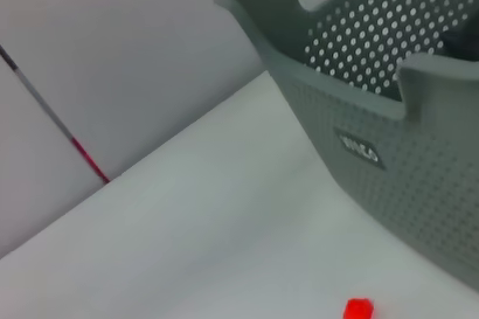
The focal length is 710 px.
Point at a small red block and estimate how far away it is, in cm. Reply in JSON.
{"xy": [358, 314], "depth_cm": 47.0}
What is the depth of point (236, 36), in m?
0.885
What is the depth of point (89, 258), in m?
0.732
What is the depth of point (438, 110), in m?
0.307
